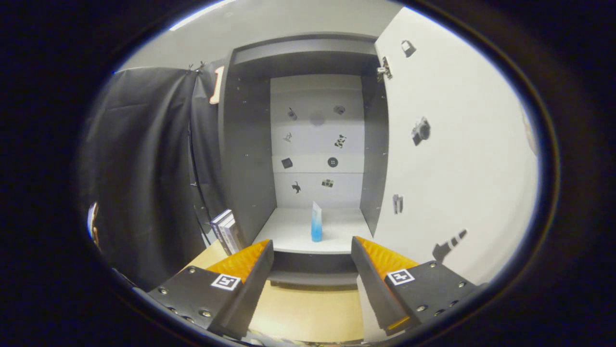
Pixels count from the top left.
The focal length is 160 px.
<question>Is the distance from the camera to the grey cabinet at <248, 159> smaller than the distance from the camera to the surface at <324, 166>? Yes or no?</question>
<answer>Yes.</answer>
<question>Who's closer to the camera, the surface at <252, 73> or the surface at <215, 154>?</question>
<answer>The surface at <252, 73>.</answer>
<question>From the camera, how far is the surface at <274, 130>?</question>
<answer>22.5 in.</answer>
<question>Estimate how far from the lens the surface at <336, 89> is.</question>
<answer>20.0 in.</answer>
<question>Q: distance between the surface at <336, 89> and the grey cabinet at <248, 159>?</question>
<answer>17.3 in.</answer>
